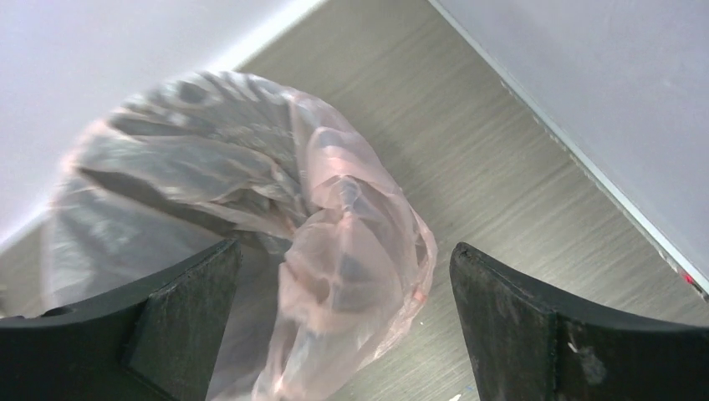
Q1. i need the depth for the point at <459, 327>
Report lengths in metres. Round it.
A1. Somewhere near 0.42 m.

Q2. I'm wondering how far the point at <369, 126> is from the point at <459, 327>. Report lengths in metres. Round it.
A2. Around 0.28 m, point to point.

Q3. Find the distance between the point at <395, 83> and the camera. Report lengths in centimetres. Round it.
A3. It's 50 cm away.

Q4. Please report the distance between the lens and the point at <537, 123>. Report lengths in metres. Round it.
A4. That's 0.44 m.

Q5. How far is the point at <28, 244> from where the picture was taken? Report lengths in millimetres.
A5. About 599 mm from the camera.

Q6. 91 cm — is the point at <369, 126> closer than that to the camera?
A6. yes

